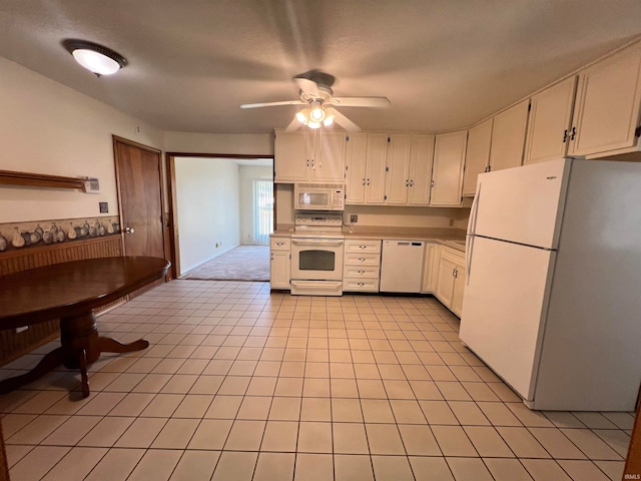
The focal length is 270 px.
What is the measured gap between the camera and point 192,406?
1715 millimetres

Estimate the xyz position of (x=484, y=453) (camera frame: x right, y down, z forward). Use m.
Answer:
(0.87, 1.14, 1.46)

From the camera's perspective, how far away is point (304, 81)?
188 centimetres

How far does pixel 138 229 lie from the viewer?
356 centimetres

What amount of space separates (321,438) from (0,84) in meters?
3.28

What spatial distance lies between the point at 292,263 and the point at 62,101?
279 centimetres

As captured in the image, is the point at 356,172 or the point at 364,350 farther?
the point at 356,172

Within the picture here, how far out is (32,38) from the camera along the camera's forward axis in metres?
1.75

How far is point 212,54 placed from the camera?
6.19ft

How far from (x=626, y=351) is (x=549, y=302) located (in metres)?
0.60

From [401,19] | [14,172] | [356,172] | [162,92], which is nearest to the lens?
[401,19]

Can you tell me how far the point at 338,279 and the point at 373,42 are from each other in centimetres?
267

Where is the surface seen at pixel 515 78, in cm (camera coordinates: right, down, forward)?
(151, -126, 212)

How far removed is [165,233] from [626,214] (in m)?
4.87

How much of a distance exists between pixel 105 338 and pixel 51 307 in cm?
90

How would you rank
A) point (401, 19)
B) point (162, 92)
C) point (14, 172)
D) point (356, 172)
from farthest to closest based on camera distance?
point (356, 172)
point (162, 92)
point (14, 172)
point (401, 19)

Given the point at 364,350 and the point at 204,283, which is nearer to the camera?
the point at 364,350

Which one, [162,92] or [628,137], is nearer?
[628,137]

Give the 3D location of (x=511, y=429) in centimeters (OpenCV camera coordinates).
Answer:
(113, 112, 162)

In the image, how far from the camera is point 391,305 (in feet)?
11.5

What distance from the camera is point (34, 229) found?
7.45ft

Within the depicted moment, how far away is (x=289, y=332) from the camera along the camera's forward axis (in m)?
2.68

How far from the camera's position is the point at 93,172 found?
2842 mm
